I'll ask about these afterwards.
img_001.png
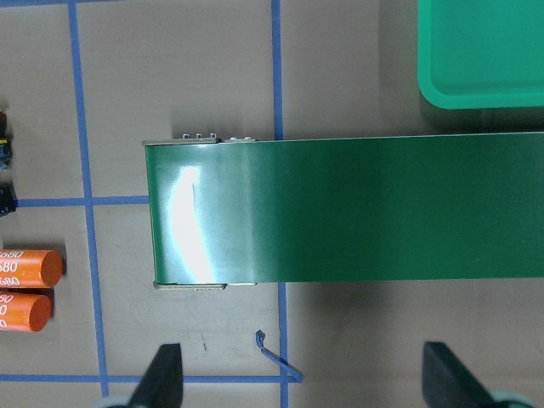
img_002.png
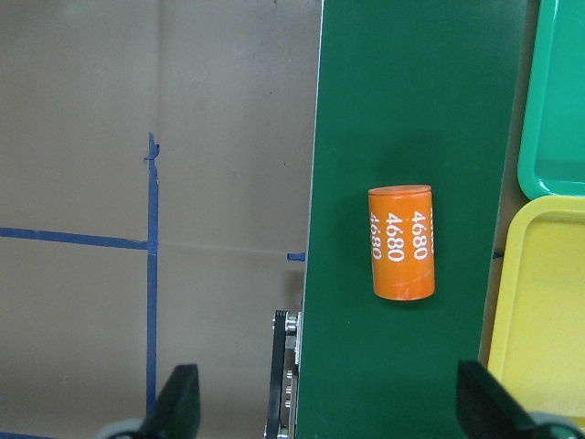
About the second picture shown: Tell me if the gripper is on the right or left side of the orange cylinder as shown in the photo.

Left.

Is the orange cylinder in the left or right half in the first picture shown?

Left.

